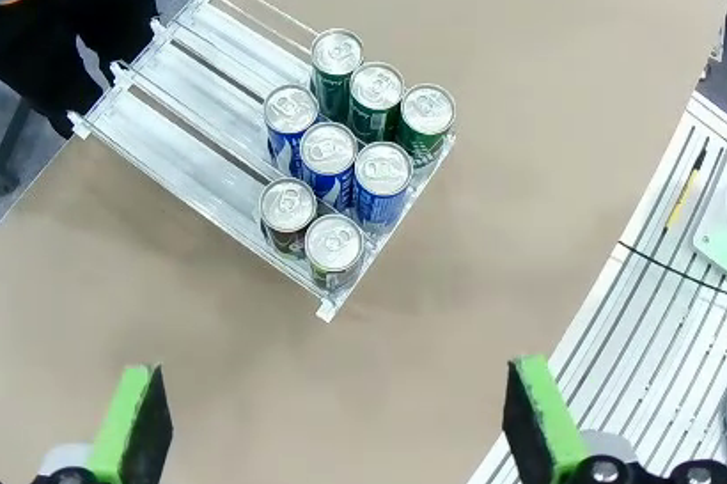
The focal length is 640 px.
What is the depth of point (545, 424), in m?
0.126
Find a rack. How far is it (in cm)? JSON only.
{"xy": [179, 116], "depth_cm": 73.3}
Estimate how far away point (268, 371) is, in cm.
64.1
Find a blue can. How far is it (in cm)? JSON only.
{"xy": [383, 169], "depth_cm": 56.4}
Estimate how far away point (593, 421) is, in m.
0.743
